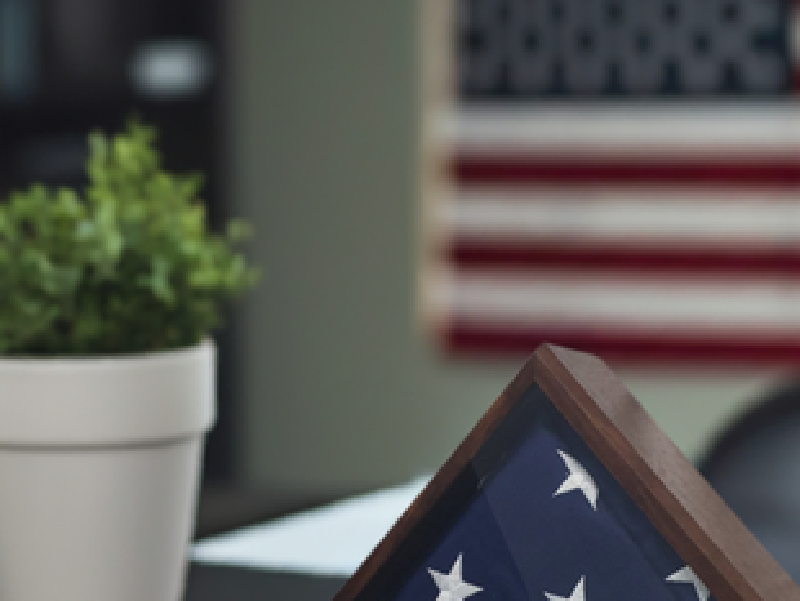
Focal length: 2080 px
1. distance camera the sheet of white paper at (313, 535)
About 2.13 m.
